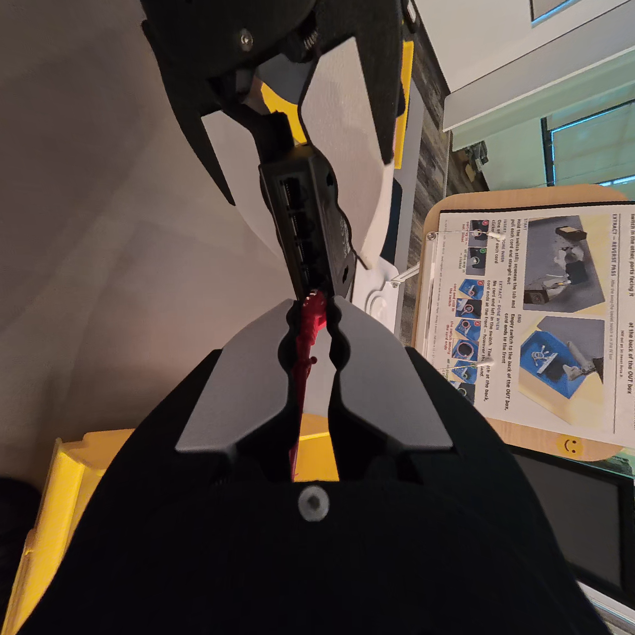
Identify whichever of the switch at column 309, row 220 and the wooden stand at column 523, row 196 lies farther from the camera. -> wooden stand
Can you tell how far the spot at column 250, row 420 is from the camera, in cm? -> 7.0
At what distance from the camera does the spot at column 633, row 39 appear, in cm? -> 195.0
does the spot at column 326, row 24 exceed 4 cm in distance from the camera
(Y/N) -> Y
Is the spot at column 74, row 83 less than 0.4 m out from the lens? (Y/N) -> Y
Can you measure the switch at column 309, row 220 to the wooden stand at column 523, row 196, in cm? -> 39.8
